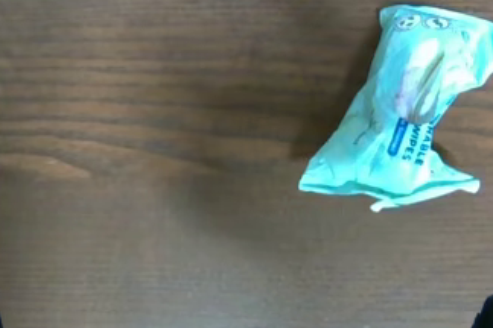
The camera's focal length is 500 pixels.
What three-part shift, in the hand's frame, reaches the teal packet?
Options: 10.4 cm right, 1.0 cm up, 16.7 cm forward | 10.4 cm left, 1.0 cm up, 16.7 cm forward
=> 10.4 cm right, 1.0 cm up, 16.7 cm forward
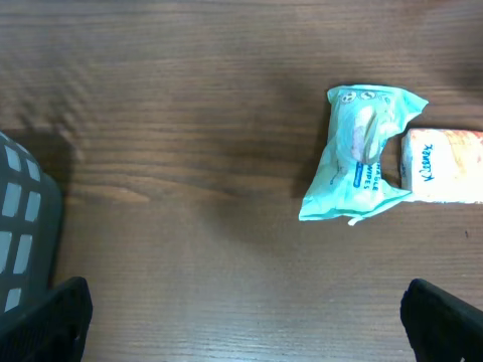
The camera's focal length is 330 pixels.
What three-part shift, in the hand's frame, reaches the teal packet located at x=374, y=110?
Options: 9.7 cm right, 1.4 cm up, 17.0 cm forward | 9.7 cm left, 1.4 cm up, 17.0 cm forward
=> 9.7 cm right, 1.4 cm up, 17.0 cm forward
